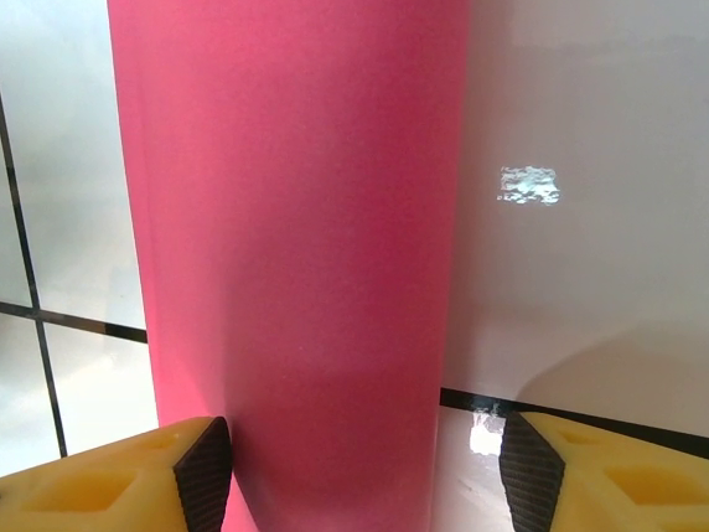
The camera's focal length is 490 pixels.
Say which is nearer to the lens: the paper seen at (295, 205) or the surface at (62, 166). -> The paper seen at (295, 205).
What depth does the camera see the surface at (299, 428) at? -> Approximately 8.5 cm.
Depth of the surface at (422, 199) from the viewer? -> Approximately 7.6 cm.
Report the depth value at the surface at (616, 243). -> Approximately 7.8 cm.
